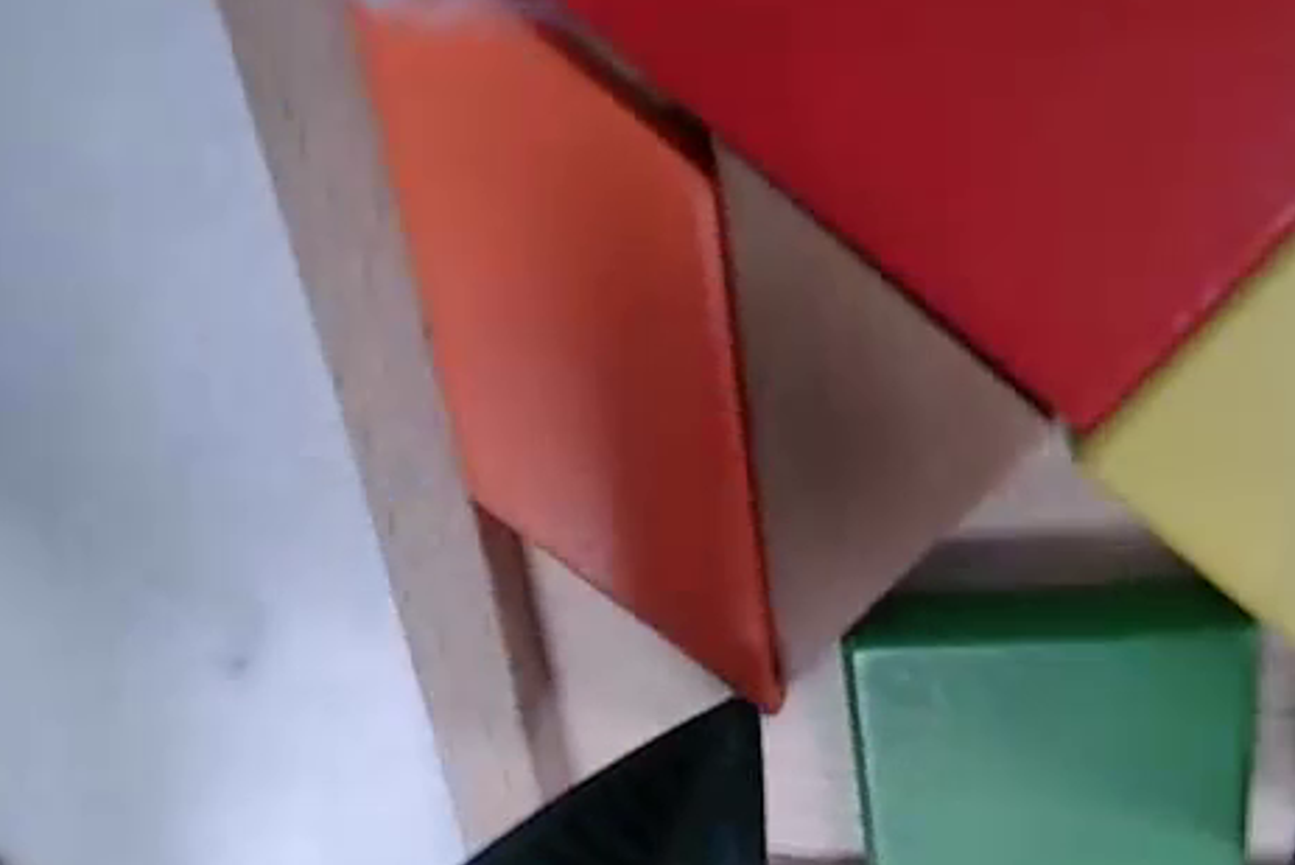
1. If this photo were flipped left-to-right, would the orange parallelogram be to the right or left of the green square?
Right
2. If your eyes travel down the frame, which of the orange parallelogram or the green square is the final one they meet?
The green square
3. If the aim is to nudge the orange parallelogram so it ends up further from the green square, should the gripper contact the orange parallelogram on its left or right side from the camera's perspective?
Right
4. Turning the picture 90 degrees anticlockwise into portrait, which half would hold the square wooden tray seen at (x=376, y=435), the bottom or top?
Bottom
